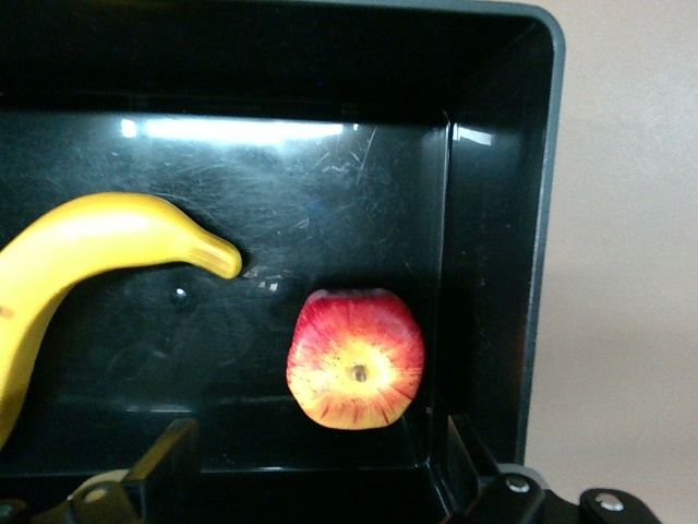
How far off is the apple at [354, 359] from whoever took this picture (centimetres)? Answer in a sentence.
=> The depth of the apple at [354, 359] is 18.4 cm.
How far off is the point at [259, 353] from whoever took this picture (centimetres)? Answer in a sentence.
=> The depth of the point at [259, 353] is 24.9 cm.
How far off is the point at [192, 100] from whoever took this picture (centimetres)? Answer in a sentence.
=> The depth of the point at [192, 100] is 22.3 cm.
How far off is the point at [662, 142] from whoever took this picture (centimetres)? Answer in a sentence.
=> The depth of the point at [662, 142] is 24.4 cm.
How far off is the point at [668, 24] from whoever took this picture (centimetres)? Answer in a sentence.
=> The depth of the point at [668, 24] is 23.3 cm.
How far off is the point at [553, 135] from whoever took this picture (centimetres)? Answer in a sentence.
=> The depth of the point at [553, 135] is 14.4 cm.
